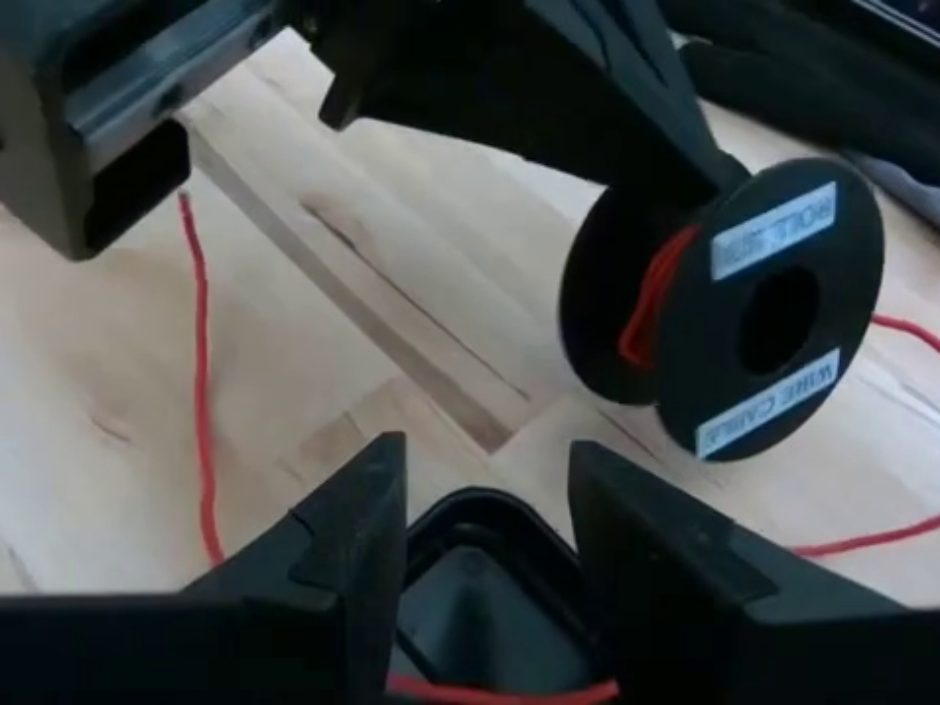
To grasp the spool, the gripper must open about 7.2 centimetres.
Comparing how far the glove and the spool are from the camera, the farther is the glove.
